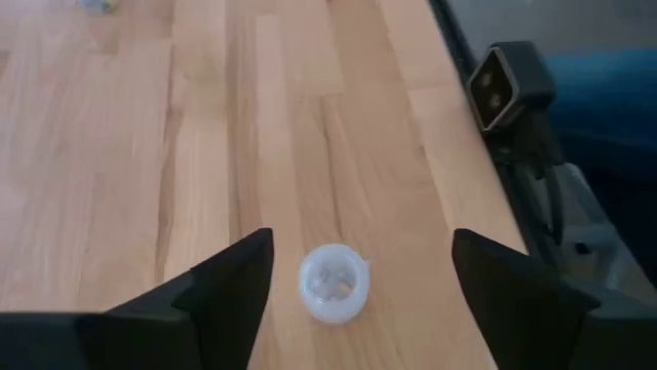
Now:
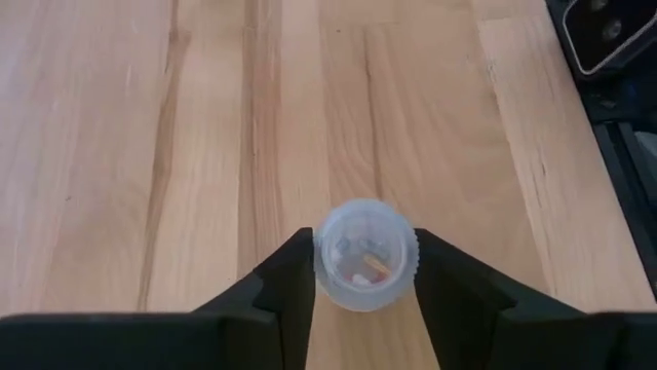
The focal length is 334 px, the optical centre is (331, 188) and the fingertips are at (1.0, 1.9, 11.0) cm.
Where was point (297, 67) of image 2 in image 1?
[270, 133]
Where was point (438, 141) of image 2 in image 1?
[382, 186]
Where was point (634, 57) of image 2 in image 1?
[513, 119]
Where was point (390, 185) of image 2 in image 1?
[347, 223]
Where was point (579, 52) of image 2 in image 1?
[480, 114]
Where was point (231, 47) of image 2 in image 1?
[217, 122]
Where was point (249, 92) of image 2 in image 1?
[234, 156]
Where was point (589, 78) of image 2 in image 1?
[488, 132]
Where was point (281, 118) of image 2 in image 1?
[260, 175]
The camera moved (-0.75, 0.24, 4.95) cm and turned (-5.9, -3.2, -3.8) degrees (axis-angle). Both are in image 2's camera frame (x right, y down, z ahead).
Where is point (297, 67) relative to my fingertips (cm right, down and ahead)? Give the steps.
Same point in image 1: (270, 133)
Lens distortion: small
Corrected for the turn = (270, 133) rotated by (5.9, 3.2, 3.8) degrees = (293, 94)
Parallax in y = 94 - 67 = 27 px
Pixels from centre = 94 - 188 = -94 px
Depth = (focal length × move down - pixels from centre × move ahead) / parallax = (334 × 0.24 - (-94) × 4.95) / 27 = (80.16 - (-465.3)) / 27 = 545.46 / 27 = 20.2 cm
Right of the camera = (x - centre x) × depth / focal length = (297 - 331) × 20.2 / 334 = -2.1 cm
Down from the camera = (y - centre y) × depth / focal length = (67 - 188) × 20.2 / 334 = -7.3 cm
From the fingertips = (right, down, depth) - fingertips = (-2.1, -7.3, 20.2) - (1.0, 1.9, 11.0) = (-3.1, -9.2, 9.2) cm
Is that point where the fingertips would close? no
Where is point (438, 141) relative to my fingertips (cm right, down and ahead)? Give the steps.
Same point in image 1: (382, 186)
Lens distortion: small
Corrected for the turn = (382, 186) rotated by (5.9, 3.2, 3.8) degrees = (403, 155)
Parallax in x = 403 - 438 = -35 px
Pixels from centre = 403 - 331 = 72 px
Depth = (focal length × move right - pixels from centre × move ahead) / parallax = (334 × (-0.75) - 72 × 4.95) / (-35) = (-250.5 - 356.4) / (-35) = -606.9 / (-35) = 17.3 cm
Right of the camera = (x - centre x) × depth / focal length = (438 - 331) × 17.3 / 334 = 5.5 cm
Down from the camera = (y - centre y) × depth / focal length = (141 - 188) × 17.3 / 334 = -2.4 cm
From the fingertips = (right, down, depth) - fingertips = (5.5, -2.4, 17.3) - (1.0, 1.9, 11.0) = (4.5, -4.3, 6.3) cm
Is that point where the fingertips would close? no
